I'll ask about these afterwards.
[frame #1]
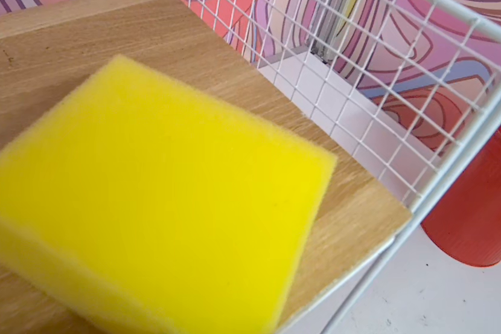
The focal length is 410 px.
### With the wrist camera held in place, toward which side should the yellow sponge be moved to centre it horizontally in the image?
right

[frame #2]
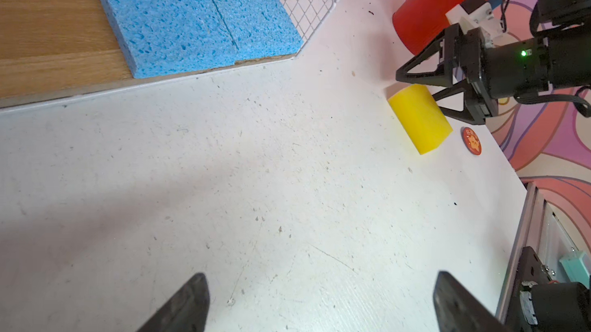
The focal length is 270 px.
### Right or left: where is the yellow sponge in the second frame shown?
right

